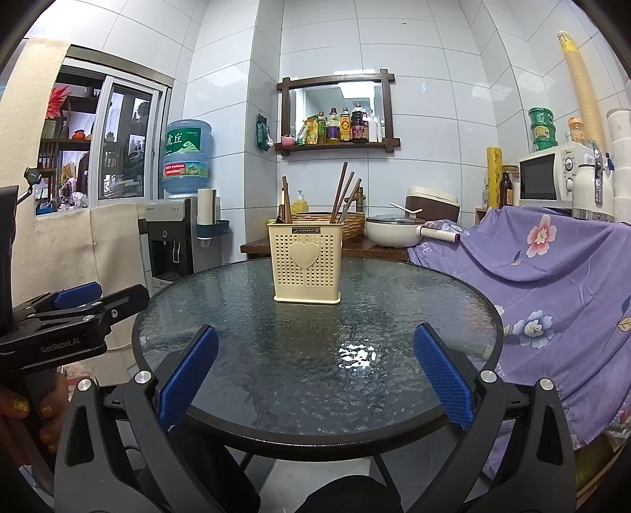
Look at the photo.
Compared with the surface at (212, 63), is the surface at (368, 366) farther from the camera?
no
Report the point-to-point distance between the surface at (368, 366) and the surface at (240, 293). (in cm) Number only.
35.3
From the surface at (212, 63), how far is the surface at (303, 72)? (in cm) Number only.
63.1
